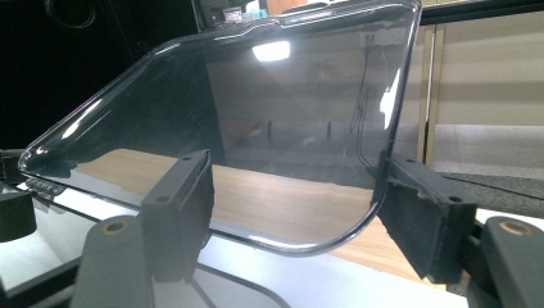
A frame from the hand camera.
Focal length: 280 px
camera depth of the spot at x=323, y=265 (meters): 0.183
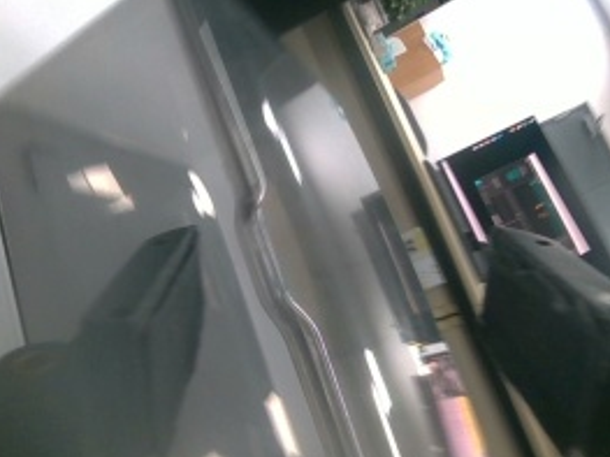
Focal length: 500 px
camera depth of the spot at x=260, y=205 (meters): 0.127
